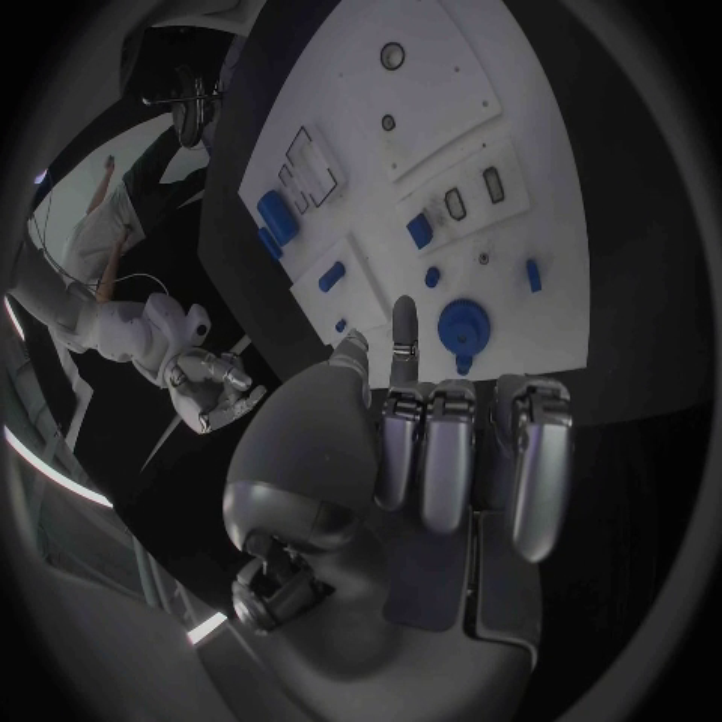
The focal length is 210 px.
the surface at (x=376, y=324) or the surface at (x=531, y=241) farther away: the surface at (x=376, y=324)
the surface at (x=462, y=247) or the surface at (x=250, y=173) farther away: the surface at (x=250, y=173)
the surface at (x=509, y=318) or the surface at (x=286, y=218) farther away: the surface at (x=286, y=218)
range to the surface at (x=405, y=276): 8.8 inches
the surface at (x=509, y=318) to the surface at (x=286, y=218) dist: 11.2 inches
